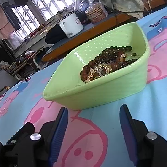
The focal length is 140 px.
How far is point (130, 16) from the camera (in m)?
0.46
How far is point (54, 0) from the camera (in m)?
1.90
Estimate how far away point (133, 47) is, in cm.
26.4
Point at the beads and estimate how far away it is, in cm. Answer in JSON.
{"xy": [106, 63], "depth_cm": 23.9}
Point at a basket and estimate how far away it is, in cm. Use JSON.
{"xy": [103, 88], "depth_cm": 16.4}
